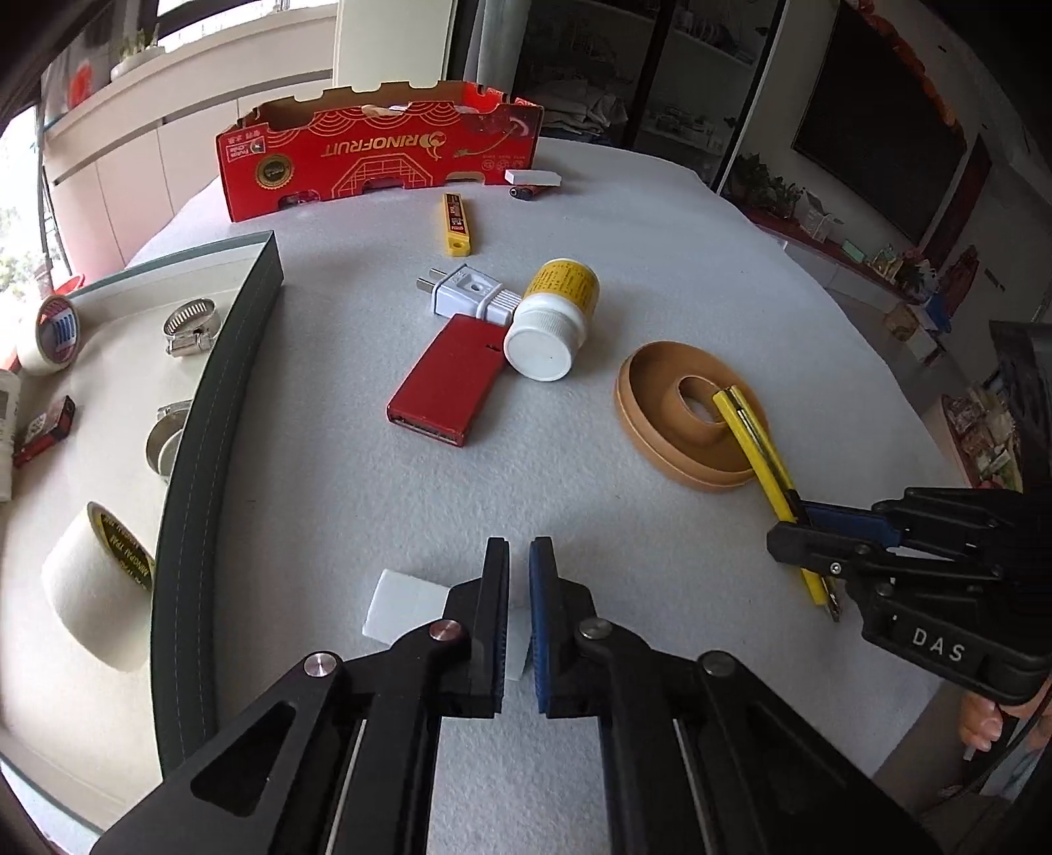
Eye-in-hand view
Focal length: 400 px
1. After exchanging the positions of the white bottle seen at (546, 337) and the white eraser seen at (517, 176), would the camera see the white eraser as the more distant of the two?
no
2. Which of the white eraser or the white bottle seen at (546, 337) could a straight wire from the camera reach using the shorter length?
the white bottle
